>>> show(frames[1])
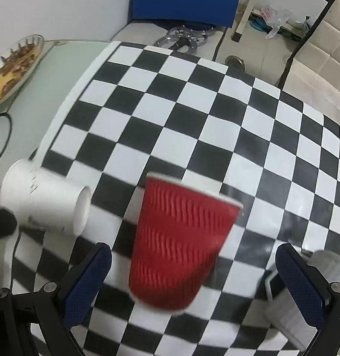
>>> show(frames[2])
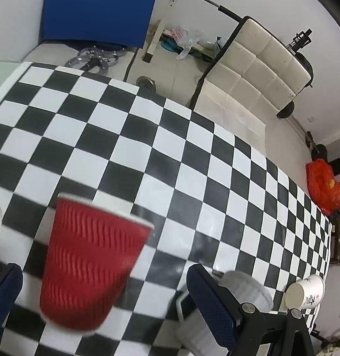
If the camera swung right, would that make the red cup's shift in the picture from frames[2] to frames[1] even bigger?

No.

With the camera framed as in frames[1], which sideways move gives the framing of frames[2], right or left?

Right.

